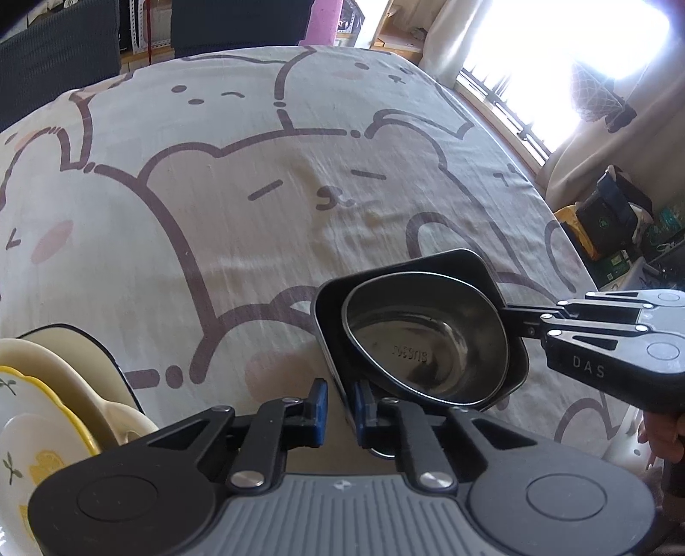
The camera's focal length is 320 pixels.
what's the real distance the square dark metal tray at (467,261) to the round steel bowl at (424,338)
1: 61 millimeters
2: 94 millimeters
1
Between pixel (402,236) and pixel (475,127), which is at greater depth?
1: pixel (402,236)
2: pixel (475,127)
2
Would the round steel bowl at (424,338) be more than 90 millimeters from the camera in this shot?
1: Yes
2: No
1
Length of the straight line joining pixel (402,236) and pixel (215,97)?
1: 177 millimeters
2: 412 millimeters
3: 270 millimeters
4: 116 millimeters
3
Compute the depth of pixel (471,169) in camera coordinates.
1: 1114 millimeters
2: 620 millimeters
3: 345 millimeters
3
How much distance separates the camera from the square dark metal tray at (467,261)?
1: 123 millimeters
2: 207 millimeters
2
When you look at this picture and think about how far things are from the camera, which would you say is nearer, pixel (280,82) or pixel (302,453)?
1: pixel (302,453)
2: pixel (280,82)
1
